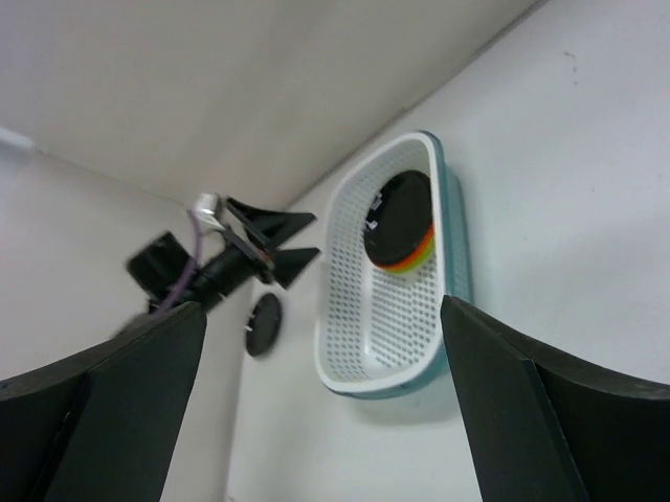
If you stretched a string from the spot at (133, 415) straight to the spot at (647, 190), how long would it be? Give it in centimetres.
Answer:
46.8 cm
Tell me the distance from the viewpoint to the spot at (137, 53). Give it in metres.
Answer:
0.714 m
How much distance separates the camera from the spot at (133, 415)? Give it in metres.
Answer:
0.097 m
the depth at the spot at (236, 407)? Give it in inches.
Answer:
38.7 in
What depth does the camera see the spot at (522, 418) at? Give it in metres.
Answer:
0.085 m
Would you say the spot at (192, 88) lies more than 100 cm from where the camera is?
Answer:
no
